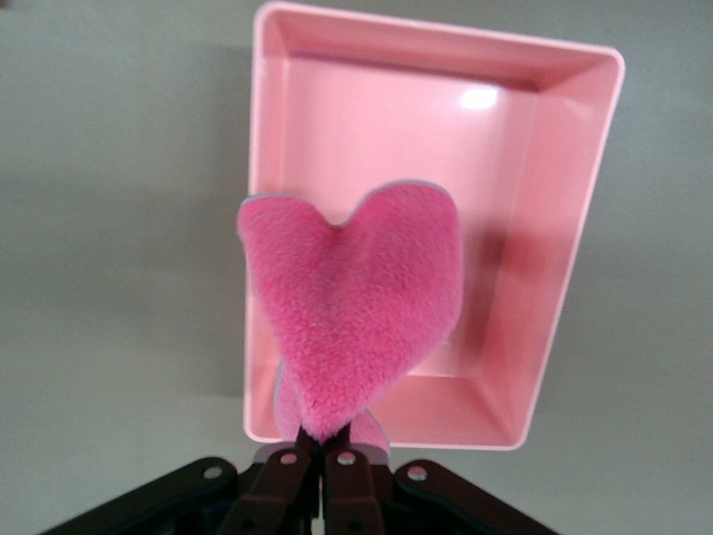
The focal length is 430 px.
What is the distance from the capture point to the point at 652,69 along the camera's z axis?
1.243 feet

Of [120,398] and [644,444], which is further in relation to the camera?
[644,444]

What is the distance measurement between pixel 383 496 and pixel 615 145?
409mm

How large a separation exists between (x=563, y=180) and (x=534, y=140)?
2.53 inches

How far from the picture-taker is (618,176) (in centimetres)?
40.8

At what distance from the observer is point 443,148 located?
15.27 inches

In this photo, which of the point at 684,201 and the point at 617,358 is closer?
the point at 684,201

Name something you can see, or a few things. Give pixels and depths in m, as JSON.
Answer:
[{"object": "bin", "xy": [563, 279], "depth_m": 0.334}, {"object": "cloth", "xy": [354, 299], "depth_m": 0.154}]

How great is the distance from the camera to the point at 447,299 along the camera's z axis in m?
0.167

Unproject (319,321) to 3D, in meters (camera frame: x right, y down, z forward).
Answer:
(-0.014, 0.018, 0.148)

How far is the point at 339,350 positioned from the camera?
0.142 meters

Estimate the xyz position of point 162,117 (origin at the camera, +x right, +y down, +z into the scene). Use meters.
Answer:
(-0.167, -0.128, 0.362)

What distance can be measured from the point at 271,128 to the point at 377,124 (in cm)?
10.1

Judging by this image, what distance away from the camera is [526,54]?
298 millimetres

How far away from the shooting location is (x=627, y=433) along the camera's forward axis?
509 mm

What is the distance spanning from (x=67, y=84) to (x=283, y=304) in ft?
1.088

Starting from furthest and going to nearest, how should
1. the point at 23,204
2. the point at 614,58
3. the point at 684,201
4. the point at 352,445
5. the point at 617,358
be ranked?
the point at 617,358 → the point at 684,201 → the point at 23,204 → the point at 614,58 → the point at 352,445

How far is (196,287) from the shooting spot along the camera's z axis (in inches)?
16.24
